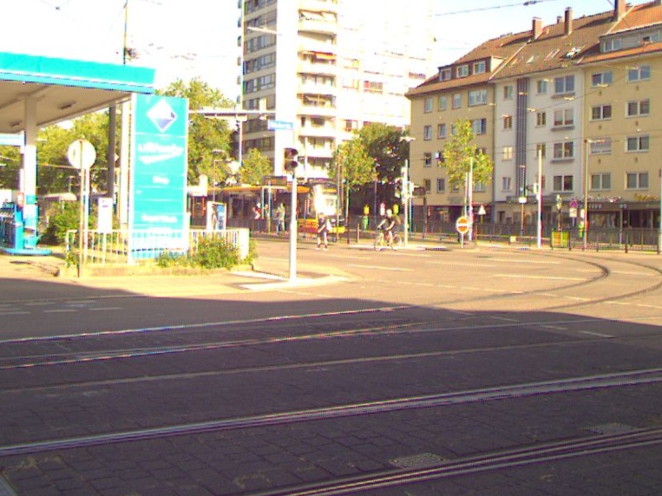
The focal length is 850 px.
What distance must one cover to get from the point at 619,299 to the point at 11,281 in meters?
10.5

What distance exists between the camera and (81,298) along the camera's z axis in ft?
43.8

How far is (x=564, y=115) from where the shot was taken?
257ft

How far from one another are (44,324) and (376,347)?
4.00 meters

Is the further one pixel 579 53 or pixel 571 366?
pixel 579 53

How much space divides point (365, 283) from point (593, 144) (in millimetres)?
60818

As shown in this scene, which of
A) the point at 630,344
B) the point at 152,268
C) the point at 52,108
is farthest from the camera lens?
the point at 52,108

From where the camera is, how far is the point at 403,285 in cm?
1598

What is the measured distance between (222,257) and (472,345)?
11735 millimetres

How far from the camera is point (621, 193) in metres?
70.4

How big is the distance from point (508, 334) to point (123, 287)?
8.13m

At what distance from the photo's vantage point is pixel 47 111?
1218 inches

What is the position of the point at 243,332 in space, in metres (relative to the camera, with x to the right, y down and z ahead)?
(-0.99, 0.89, 9.45)

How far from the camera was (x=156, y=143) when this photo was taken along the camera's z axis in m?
19.6

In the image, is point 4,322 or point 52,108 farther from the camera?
point 52,108

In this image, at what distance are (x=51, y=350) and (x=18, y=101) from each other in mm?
22086

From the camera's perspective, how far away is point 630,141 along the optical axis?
230 ft

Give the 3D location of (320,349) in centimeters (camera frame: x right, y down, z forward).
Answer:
(-12, 94, 834)

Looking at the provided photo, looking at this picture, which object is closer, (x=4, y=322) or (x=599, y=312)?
(x=4, y=322)

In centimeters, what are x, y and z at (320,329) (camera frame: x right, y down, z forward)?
(-14, 89, 976)

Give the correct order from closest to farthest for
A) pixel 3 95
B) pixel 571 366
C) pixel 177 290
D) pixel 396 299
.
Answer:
pixel 571 366 < pixel 396 299 < pixel 177 290 < pixel 3 95

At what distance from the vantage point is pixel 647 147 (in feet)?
225

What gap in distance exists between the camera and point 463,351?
8.27 meters
